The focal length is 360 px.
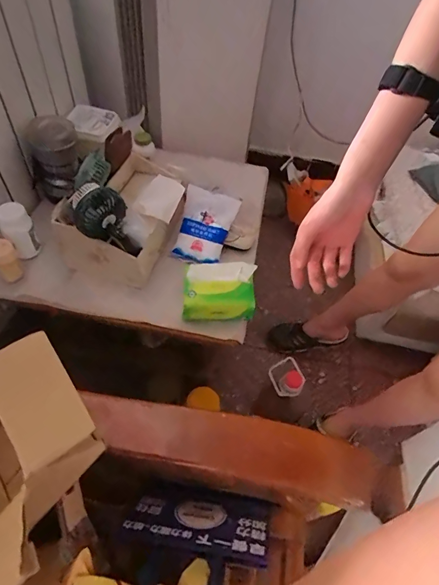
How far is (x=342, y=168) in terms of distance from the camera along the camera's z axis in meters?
0.426

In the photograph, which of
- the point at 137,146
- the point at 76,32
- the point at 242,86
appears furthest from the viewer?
the point at 242,86

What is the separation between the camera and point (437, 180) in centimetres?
105.4

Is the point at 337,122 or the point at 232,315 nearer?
the point at 232,315

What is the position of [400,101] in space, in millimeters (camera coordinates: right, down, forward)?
(196, -208, 394)

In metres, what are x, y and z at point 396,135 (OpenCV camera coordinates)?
(0.198, -0.176, 0.407)

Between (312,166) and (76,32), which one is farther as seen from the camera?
(312,166)

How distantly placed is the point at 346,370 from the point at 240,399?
370mm

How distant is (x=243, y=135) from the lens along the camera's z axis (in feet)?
4.426

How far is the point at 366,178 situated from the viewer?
0.423m

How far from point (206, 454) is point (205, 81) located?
3.589 feet

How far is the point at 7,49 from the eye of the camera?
2.746ft

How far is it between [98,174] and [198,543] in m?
0.643

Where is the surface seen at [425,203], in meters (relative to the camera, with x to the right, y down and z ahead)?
(0.600, -0.261, 1.057)

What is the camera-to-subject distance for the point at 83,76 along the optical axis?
1.103 meters

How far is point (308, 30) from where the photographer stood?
132.0cm

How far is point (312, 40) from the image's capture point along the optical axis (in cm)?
134.6

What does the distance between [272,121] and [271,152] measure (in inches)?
4.90

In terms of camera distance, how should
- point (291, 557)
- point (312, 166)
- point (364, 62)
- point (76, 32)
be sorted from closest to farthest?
point (291, 557) < point (76, 32) < point (364, 62) < point (312, 166)

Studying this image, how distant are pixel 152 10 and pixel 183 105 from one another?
25.6 centimetres

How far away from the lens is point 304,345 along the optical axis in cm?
119.2

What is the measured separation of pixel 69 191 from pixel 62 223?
157mm

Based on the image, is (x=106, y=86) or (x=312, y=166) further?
(x=312, y=166)
